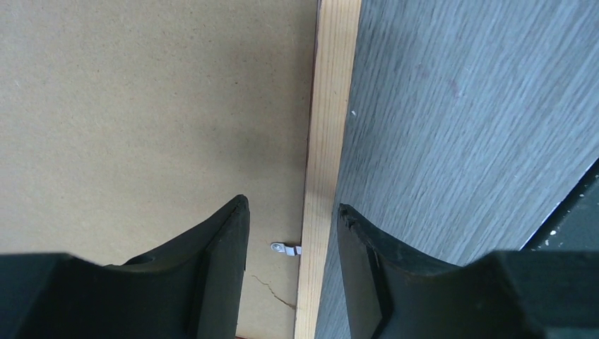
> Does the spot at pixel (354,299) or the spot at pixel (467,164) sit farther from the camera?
the spot at pixel (467,164)
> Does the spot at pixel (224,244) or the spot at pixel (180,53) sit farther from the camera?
the spot at pixel (180,53)
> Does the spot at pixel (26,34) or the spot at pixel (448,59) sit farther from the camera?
the spot at pixel (26,34)
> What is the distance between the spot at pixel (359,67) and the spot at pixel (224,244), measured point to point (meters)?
0.091 m
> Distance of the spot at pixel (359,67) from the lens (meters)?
0.131 m
